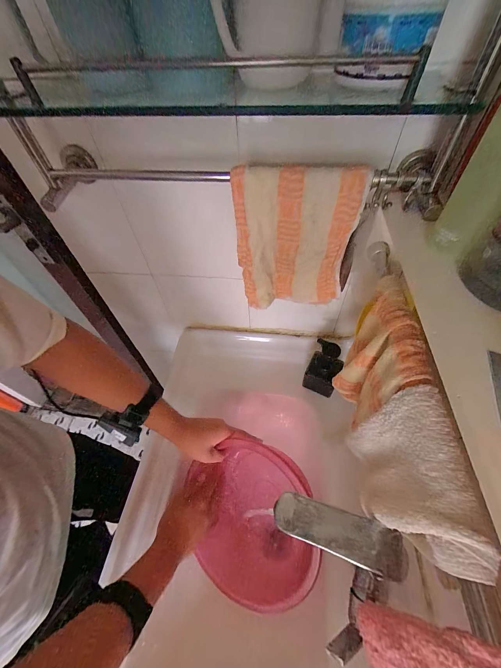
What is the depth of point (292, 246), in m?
0.34
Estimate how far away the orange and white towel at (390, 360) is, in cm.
35.9
